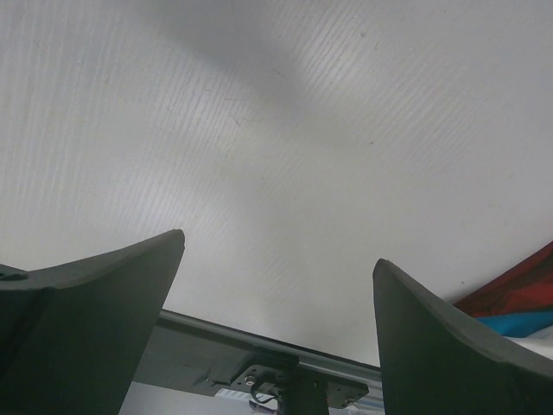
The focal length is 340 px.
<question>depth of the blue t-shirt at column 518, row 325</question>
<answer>290 millimetres</answer>
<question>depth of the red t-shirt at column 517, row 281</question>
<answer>295 millimetres</answer>
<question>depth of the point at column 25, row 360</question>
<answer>64 millimetres</answer>
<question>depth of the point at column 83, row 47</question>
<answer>189 millimetres</answer>
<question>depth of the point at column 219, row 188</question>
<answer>261 millimetres</answer>
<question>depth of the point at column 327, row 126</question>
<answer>230 millimetres</answer>
